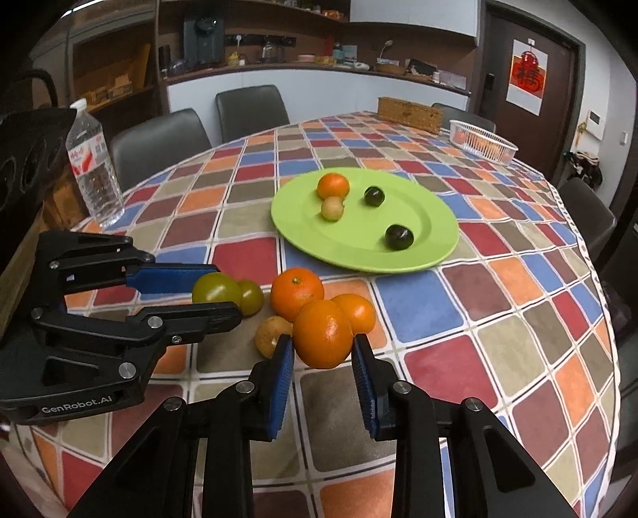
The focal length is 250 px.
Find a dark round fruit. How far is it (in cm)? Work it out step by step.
Pixel: (399, 238)
Endpoints: (399, 224), (399, 250)
Size in pixels = 250 - 224 = 26 px
Actual size ~ 2.5 cm
Depth = focal length * actual size / size in pixels = 250 * 2.5 / 26 = 24.0 cm
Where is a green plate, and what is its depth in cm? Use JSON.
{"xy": [353, 242], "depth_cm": 25.0}
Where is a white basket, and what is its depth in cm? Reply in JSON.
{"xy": [477, 141], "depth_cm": 57.3}
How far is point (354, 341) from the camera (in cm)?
11.2
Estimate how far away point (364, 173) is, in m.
0.345
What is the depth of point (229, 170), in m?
0.401
